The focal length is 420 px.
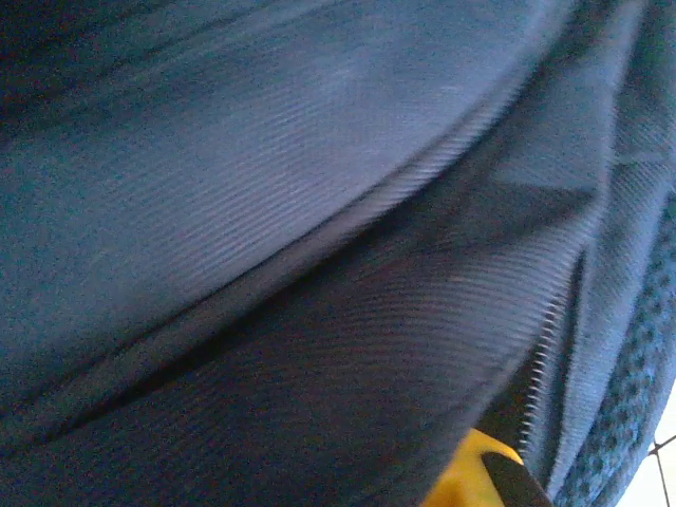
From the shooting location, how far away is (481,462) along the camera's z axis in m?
0.061

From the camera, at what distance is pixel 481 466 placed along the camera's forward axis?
0.060 meters

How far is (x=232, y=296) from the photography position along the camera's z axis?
101mm

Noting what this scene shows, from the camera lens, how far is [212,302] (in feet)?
0.326

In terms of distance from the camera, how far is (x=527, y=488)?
0.183 feet
